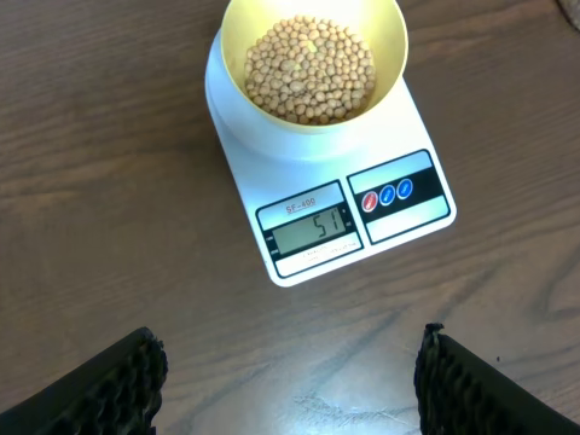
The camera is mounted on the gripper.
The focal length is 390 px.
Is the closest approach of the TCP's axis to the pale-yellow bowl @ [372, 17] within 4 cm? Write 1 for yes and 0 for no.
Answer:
0
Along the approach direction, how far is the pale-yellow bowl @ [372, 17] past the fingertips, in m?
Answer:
0.235 m
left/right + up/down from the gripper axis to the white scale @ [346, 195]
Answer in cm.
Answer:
Right: 3.9 cm, down: 4.2 cm
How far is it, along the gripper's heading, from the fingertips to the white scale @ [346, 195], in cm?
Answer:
20.2 cm
